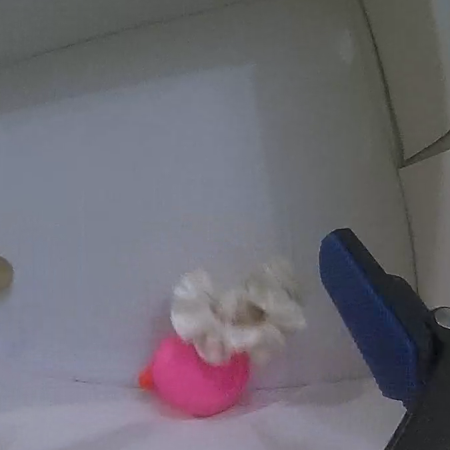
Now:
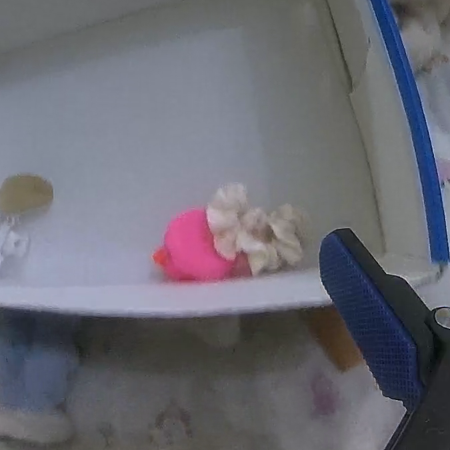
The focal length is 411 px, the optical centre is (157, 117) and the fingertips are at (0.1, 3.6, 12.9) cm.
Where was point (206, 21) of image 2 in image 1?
[206, 48]
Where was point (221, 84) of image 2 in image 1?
[225, 141]
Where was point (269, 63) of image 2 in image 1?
[291, 114]
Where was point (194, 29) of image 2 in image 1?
[190, 59]
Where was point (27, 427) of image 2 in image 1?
out of view
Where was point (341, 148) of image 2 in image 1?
[384, 237]
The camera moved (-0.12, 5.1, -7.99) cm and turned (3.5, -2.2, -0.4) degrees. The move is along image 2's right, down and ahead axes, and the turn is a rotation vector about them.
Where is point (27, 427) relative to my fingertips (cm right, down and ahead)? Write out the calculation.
Match in image 1: out of view, so can't triangulate
Depth by eye ~ 19.6 cm
Right of the camera ~ -8.2 cm
Down from the camera ~ 19.6 cm
Offset = (right, down, depth) - fingertips = (-8.2, 19.6, 19.6) - (0.1, 3.6, 12.9) = (-8.3, 16.0, 6.7) cm
Between the fingers? no
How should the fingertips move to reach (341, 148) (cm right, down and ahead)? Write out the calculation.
Match in image 1: (384, 237)
Lens distortion: too large to triangulate
Depth by eye ~ 24.3 cm
Right of the camera ~ 11.7 cm
Down from the camera ~ 2.0 cm
Offset = (right, down, depth) - fingertips = (11.7, 2.0, 24.3) - (0.1, 3.6, 12.9) = (11.6, -1.6, 11.4) cm
Between the fingers? no
